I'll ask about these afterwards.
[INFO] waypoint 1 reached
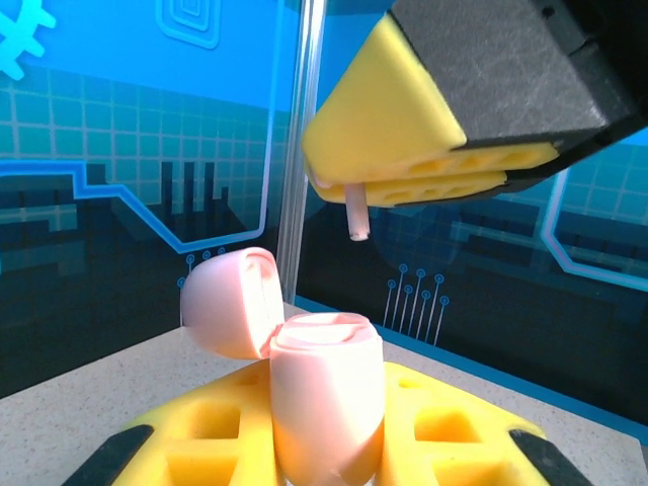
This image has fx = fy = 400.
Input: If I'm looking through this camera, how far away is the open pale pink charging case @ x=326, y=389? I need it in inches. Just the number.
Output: 2.4
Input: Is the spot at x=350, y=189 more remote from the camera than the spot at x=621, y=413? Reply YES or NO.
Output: NO
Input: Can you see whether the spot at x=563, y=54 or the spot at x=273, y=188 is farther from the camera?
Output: spot at x=273, y=188
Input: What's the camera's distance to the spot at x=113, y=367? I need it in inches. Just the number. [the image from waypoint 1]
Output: 22.7
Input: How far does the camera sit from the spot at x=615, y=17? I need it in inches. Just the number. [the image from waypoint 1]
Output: 3.6
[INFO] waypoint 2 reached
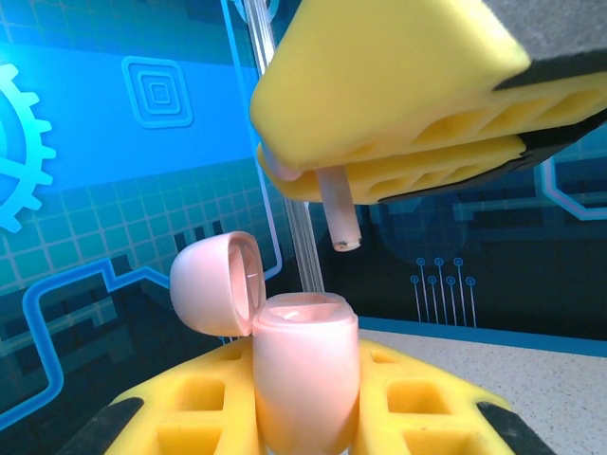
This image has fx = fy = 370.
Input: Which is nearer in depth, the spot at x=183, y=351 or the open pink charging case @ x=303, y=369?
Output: open pink charging case @ x=303, y=369
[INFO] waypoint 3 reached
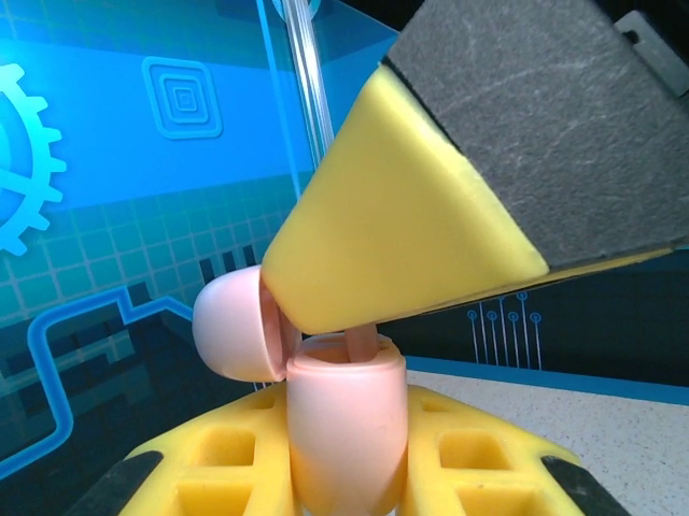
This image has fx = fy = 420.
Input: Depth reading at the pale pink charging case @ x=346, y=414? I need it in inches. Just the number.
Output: 2.4
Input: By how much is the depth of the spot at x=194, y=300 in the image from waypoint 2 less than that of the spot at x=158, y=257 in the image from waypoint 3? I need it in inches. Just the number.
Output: 20.2
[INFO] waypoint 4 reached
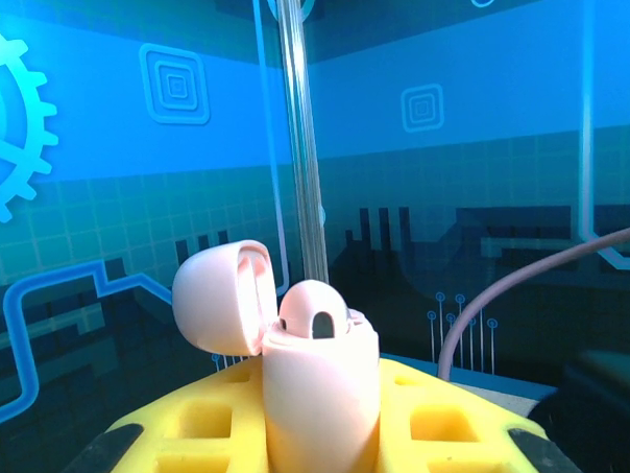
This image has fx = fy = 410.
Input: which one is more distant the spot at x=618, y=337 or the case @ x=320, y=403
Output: spot at x=618, y=337
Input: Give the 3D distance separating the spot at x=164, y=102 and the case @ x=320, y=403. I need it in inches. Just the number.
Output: 25.3
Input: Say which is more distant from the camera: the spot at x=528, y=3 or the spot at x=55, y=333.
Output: spot at x=528, y=3
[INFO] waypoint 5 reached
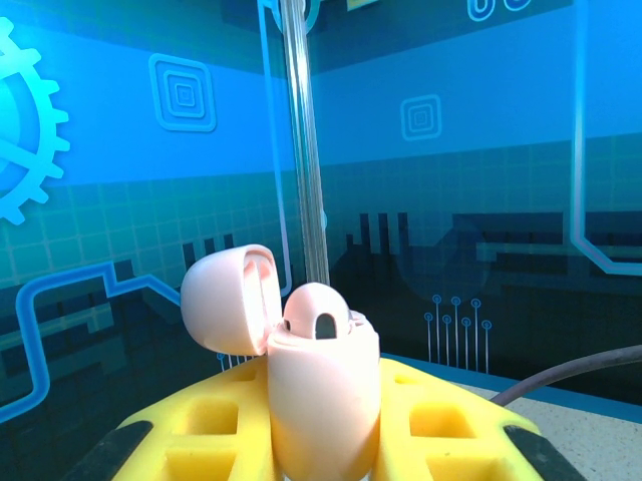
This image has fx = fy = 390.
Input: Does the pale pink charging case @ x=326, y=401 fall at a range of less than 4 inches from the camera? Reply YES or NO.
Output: YES
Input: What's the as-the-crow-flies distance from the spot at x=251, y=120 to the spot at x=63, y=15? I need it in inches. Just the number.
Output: 12.9
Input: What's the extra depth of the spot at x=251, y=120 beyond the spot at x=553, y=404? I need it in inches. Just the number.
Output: 5.5
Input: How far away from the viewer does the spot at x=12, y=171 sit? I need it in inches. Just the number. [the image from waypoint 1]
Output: 17.7
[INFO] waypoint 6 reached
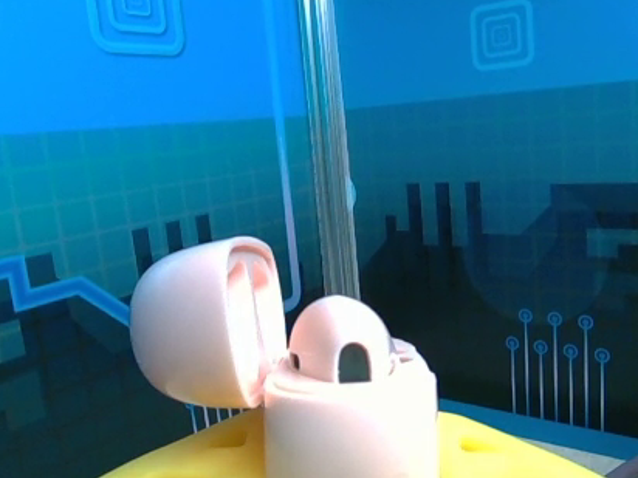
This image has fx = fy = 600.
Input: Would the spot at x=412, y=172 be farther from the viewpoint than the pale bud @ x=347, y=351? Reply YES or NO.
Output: YES
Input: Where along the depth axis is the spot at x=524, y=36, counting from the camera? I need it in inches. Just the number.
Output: 26.7
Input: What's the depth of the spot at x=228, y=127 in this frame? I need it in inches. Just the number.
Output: 29.0
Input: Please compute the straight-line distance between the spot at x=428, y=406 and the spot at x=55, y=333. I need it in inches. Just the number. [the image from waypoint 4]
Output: 21.8
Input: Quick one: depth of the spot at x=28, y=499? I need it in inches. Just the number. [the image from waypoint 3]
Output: 17.6
